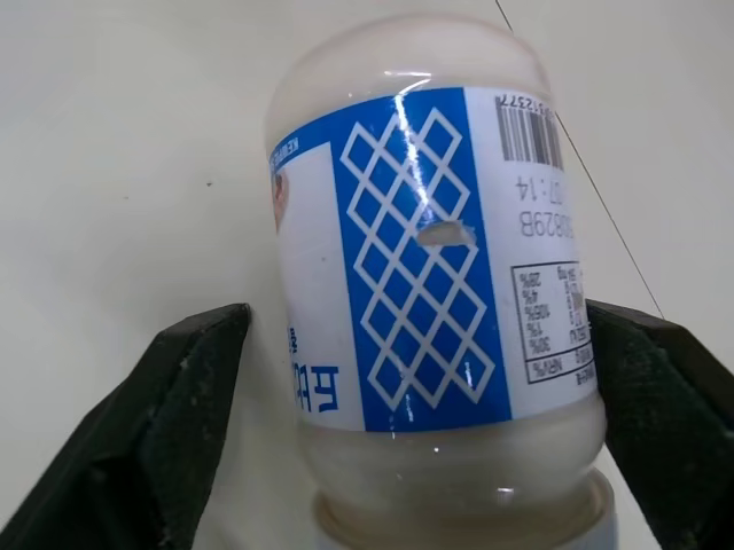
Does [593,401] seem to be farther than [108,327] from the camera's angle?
No

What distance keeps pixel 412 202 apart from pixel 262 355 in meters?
0.056

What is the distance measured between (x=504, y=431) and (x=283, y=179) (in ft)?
0.170

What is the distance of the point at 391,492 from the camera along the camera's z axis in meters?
0.064

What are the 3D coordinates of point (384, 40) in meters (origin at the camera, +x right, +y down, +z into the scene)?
(0.004, -0.037, 0.071)

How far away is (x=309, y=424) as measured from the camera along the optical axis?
0.073 metres

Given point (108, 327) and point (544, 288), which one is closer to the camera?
point (544, 288)

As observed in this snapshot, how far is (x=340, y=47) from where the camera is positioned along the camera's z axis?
7.4 centimetres

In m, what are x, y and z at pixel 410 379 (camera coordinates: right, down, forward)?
(0.007, 0.015, 0.064)

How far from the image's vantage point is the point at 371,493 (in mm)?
66

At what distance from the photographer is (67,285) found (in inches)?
3.76

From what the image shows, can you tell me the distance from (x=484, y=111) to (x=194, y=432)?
0.214 feet

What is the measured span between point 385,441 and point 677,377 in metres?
0.042

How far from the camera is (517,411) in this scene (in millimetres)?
63

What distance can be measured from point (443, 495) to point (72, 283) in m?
0.085

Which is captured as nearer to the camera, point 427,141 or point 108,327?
point 427,141

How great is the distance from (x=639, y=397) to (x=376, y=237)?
49 millimetres

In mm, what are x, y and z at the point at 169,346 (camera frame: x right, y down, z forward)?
(-30, 11, 71)

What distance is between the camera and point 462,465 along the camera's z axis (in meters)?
0.062

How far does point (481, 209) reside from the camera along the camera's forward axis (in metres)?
0.066

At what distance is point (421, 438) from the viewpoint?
0.063 meters
